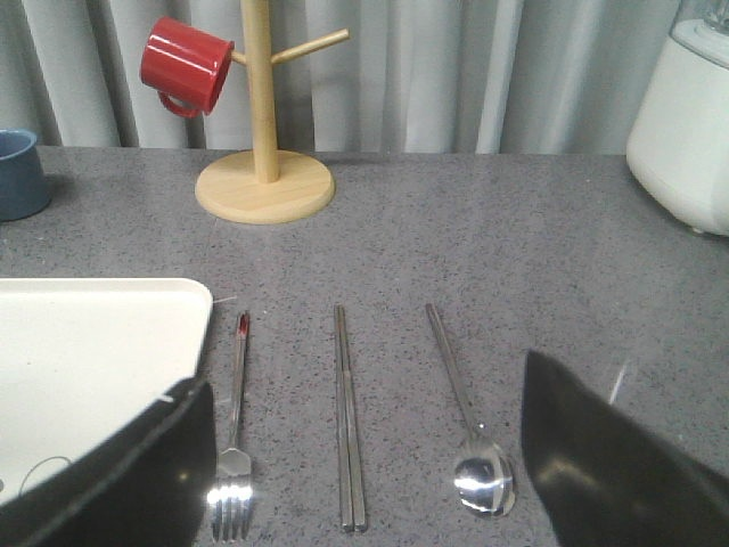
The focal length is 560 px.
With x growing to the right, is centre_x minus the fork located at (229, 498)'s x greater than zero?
yes
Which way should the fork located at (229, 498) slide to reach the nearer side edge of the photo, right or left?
left
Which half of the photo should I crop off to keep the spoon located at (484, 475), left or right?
left
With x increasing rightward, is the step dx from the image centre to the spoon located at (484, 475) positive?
yes
